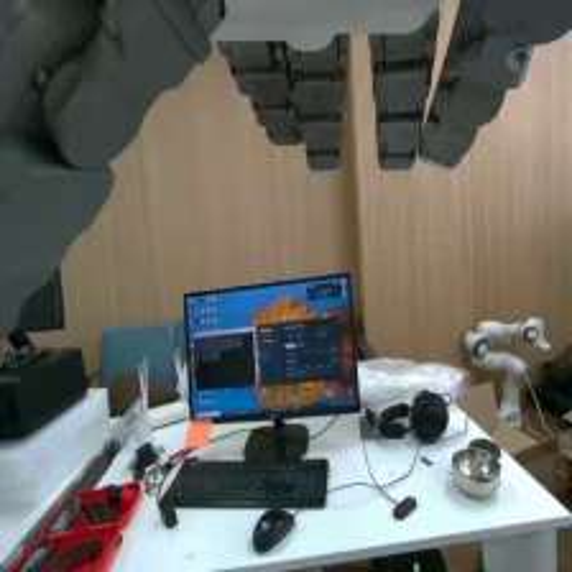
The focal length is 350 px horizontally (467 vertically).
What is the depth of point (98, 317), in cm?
280.3
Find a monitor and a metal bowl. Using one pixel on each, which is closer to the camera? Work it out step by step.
Monitor: pixel (277, 353), depth ≈ 111.3 cm
Metal bowl: pixel (476, 471), depth ≈ 84.1 cm
Depths: 84.1 < 111.3
Closer to the camera: metal bowl
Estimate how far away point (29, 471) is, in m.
0.997
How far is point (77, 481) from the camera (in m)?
1.123
